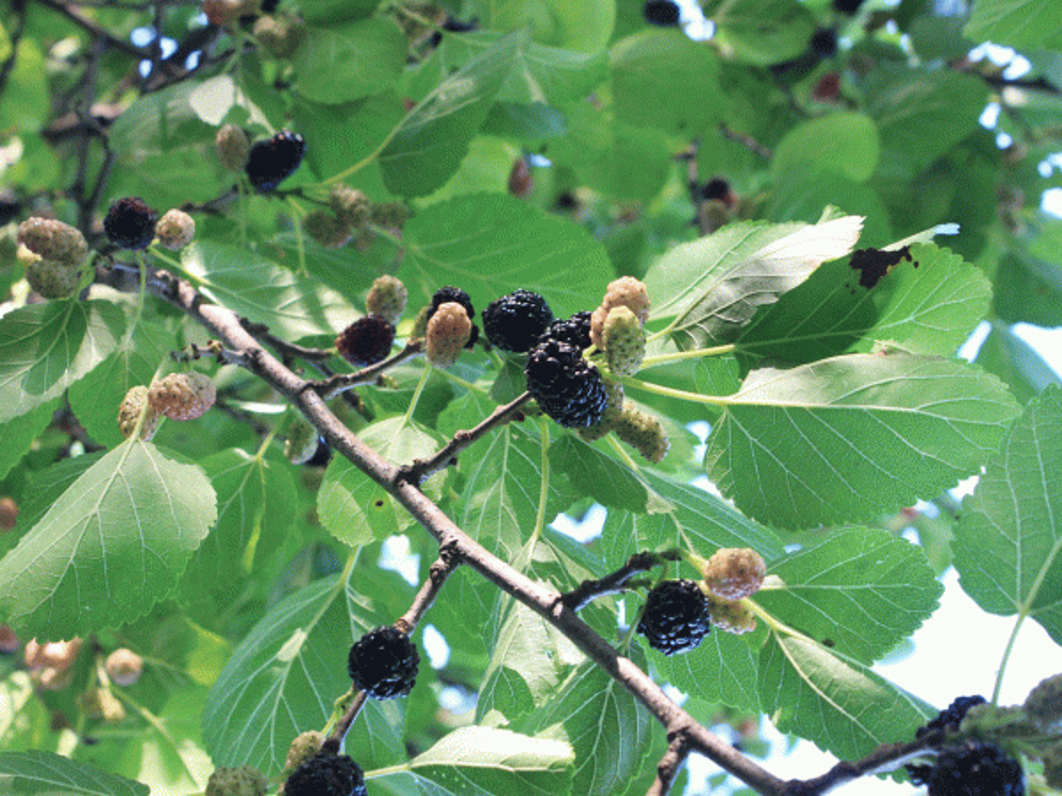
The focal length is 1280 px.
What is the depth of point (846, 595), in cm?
31.4
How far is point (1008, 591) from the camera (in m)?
0.296
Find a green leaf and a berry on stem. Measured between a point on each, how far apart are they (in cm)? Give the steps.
Green leaf: pixel (854, 436), depth ≈ 30.4 cm
Berry on stem: pixel (565, 384), depth ≈ 29.8 cm
Gap in the image plane ≈ 7.0 cm
Depth gap = 30.4 - 29.8 = 0.6 cm
Straight-line distance = √(gap in the image plane² + depth gap²) = √(7.0² + 0.6²) = 7.0 cm
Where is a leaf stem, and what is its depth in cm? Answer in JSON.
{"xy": [678, 393], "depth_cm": 31.8}
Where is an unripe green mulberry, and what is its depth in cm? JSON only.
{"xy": [623, 340], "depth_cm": 30.2}
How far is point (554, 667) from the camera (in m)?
0.311
